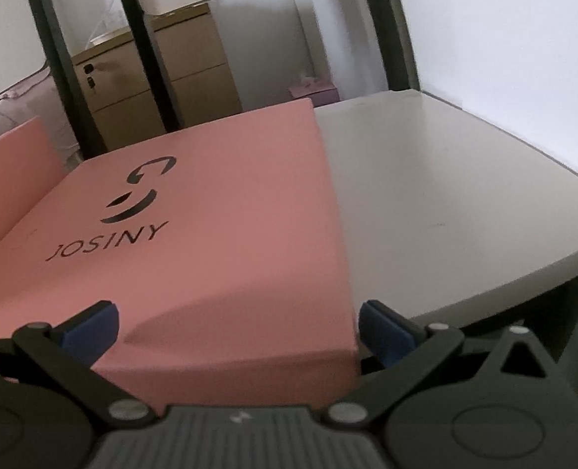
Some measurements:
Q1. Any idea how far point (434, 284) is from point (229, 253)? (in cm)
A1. 9.9cm

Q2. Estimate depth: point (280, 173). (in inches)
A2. 8.8in

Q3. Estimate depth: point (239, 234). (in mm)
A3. 176mm

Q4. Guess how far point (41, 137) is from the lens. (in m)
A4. 0.382m

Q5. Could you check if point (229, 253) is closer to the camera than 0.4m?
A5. Yes

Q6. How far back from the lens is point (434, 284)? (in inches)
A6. 6.7in

